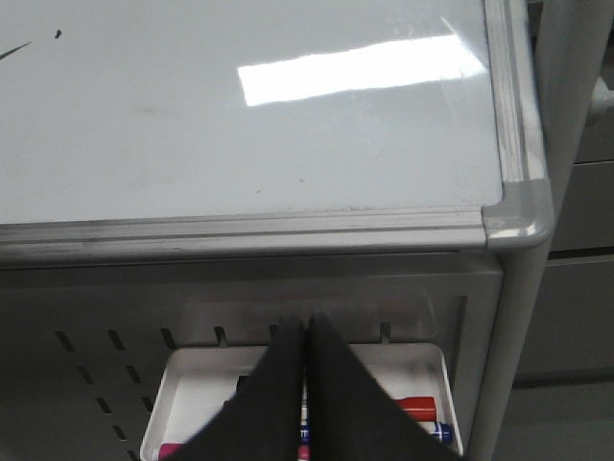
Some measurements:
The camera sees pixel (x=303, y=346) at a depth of 9.5 centimetres.
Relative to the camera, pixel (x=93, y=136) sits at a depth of 24.6 centimetres.
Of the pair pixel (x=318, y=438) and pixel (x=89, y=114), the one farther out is pixel (x=89, y=114).
